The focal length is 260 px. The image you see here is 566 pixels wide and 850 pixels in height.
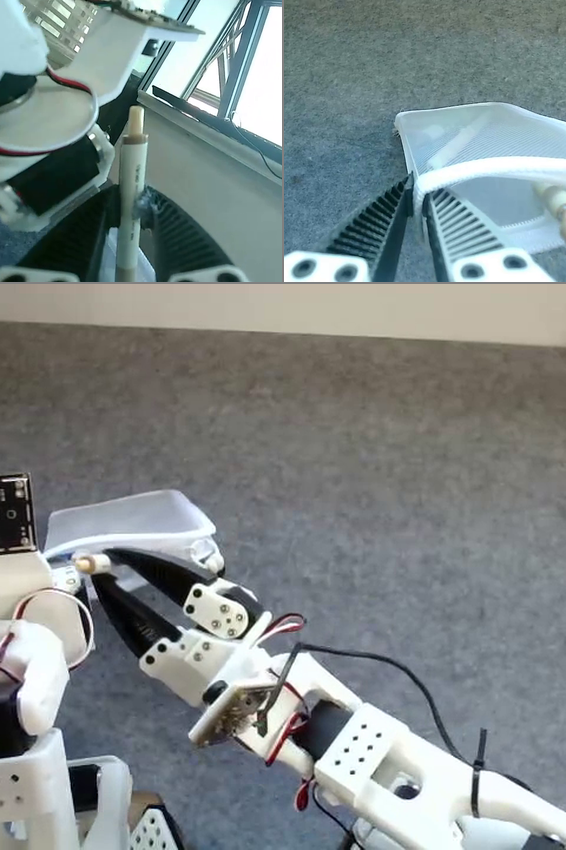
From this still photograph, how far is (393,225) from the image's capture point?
103 millimetres

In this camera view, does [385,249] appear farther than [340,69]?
No

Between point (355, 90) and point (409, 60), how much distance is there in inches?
3.35

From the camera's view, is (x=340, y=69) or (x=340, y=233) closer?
(x=340, y=233)

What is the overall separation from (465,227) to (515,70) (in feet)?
0.983

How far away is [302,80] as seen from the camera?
0.357m

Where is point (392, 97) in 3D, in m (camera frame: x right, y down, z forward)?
(-0.041, -0.056, 0.337)

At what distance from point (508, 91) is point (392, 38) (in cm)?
18.3

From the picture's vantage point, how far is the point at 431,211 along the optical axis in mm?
110

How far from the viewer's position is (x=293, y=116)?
0.329m

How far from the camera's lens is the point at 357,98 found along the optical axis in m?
0.338

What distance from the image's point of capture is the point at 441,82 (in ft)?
1.135

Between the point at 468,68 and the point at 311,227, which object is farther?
the point at 468,68

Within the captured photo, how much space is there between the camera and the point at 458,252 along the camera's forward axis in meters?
0.086

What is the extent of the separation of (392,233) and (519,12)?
1.344 ft

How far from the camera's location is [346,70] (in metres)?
0.361

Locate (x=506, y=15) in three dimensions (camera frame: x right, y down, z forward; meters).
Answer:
(0.122, -0.188, 0.401)

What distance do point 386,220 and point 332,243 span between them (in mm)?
22

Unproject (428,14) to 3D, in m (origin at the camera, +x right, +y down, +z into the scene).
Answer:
(0.005, -0.194, 0.409)

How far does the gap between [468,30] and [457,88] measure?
4.29 inches

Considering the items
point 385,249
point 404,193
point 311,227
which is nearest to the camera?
point 385,249

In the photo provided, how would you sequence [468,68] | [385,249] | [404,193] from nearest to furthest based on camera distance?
[385,249] → [404,193] → [468,68]

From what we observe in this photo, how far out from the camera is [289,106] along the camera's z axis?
33.7 centimetres
